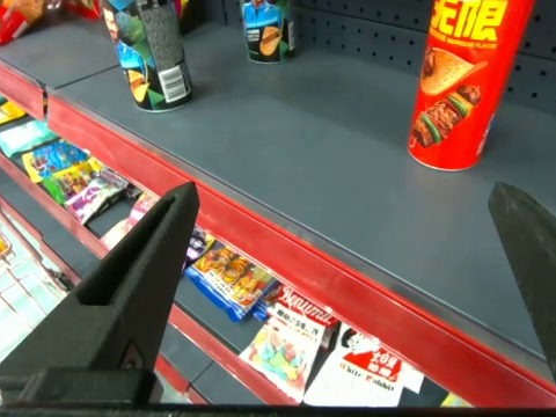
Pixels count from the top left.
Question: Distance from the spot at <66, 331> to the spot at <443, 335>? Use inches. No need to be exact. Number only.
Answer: 8

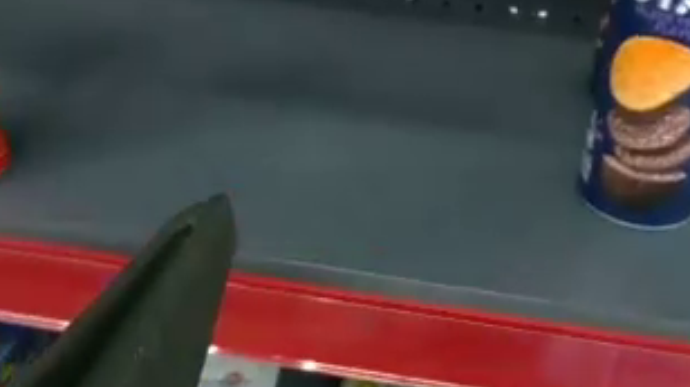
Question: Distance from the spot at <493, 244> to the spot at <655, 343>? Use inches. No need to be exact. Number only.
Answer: 3

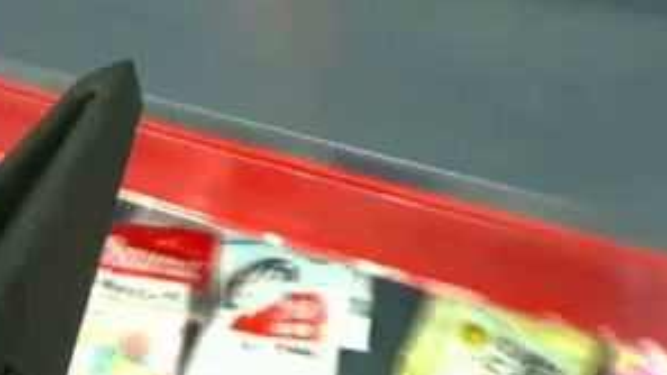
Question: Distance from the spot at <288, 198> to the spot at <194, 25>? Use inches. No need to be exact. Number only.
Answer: 4

